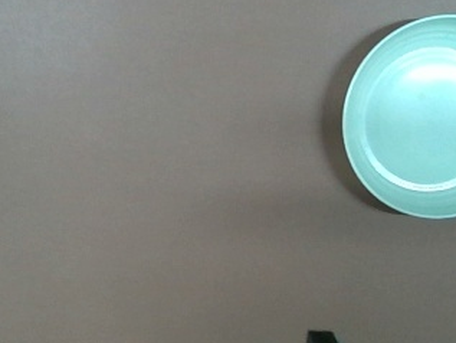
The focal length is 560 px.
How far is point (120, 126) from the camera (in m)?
0.562
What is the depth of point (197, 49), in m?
0.551
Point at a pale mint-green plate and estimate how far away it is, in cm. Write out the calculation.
Pixel: (442, 116)
Edge pixels: (443, 15), (443, 216)
Size in pixels = 216 - 15 = 201 px
Actual size ≈ 19.8 cm
Distance from the camera = focal length * actual size / size in pixels = 560 * 19.8 / 201 = 55.2 cm
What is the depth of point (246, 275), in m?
0.586
